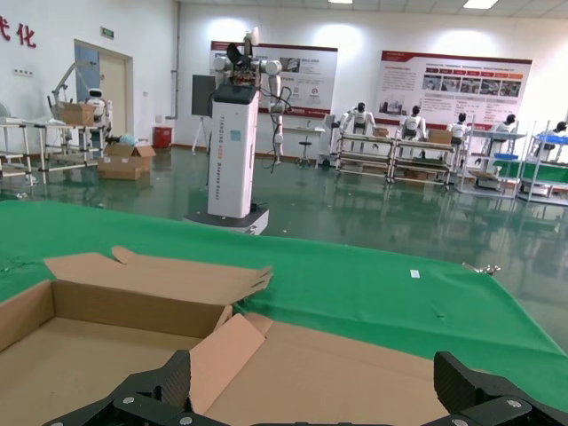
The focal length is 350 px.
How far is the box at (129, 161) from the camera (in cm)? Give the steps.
Physical size ≈ 69.0 cm
Opposite edges: (99, 160), (151, 163)
Size in pixels = √((151 - 99)² + (163 - 160)²) = 52 px
Distance from the camera = focal length · physical size / size in pixels = 350 · 69.0 / 52 = 464.4 cm
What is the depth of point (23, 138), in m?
4.375
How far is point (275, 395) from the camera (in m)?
0.349
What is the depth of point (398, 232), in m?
3.525
